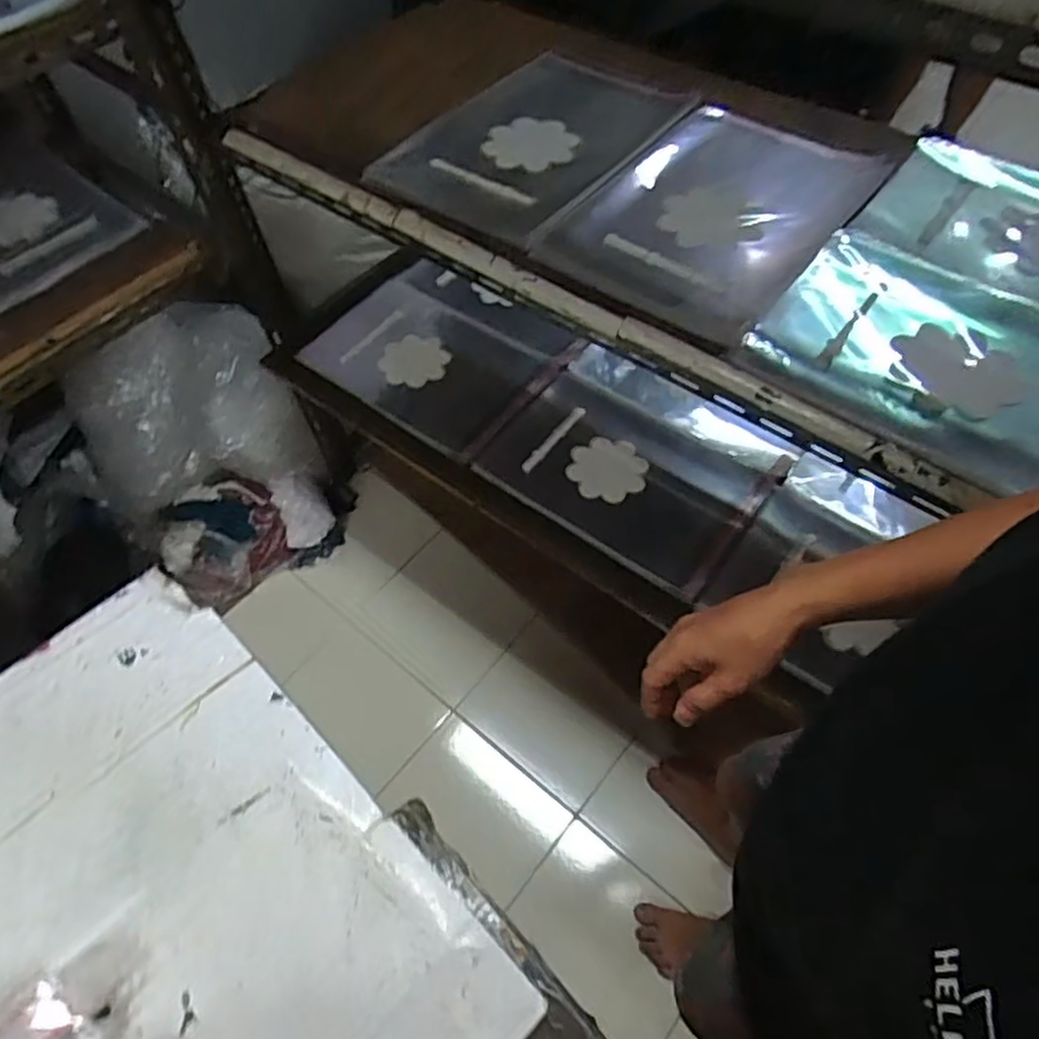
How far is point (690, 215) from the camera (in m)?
0.794
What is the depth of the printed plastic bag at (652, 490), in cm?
107.5
